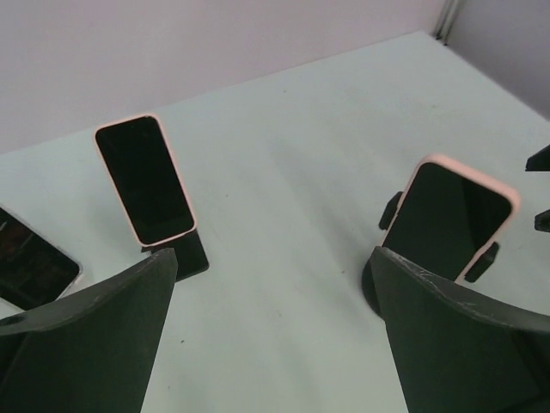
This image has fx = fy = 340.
With the gripper at the image centre, which of its sides is more likely to bump the pink phone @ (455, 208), right or left?
Right.

Relative to the pink phone, is a leftward gripper move in the camera view a move toward or away from it?
Away from.

